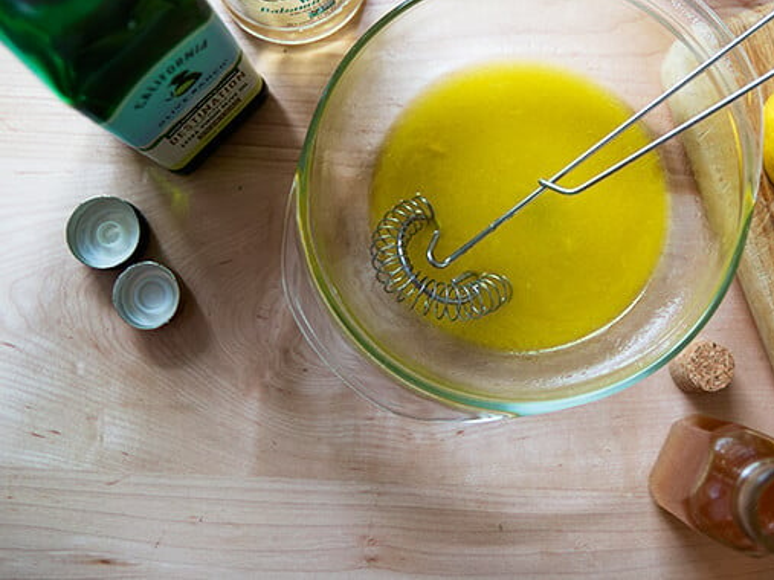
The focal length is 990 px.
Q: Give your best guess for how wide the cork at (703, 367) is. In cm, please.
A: Approximately 2.6 cm.
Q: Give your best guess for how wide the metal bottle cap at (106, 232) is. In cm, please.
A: Approximately 3.2 cm.
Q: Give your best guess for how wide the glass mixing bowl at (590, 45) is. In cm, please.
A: Approximately 20.9 cm.
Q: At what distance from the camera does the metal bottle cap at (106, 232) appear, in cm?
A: Approximately 40.6 cm.
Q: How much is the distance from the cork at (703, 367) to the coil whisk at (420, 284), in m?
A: Approximately 0.119 m.
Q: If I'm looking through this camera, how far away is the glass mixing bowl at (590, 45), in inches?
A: Approximately 16.5 in.
